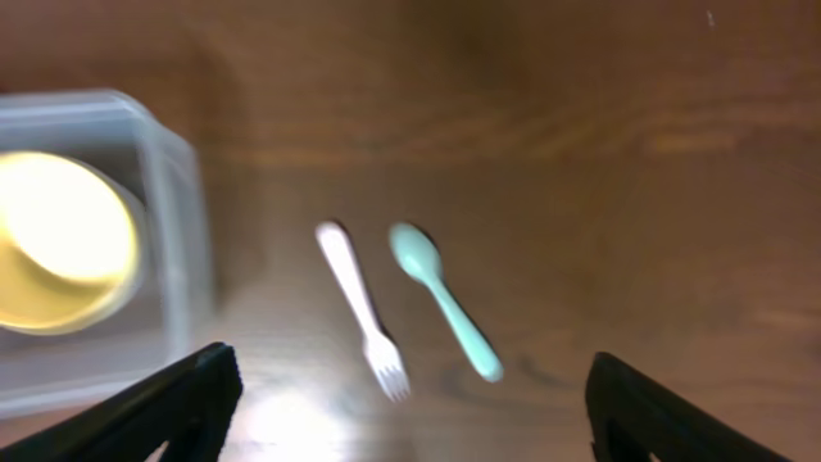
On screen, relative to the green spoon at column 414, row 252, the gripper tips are lower.
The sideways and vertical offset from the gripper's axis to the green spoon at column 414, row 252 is 1 centimetre to the right and 10 centimetres down.
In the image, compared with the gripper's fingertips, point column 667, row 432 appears lower.
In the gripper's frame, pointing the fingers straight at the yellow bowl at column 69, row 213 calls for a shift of 25 centimetres to the left and 4 centimetres down.
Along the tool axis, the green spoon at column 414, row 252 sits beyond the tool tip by 25 centimetres.
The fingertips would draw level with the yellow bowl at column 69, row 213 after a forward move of 21 centimetres.
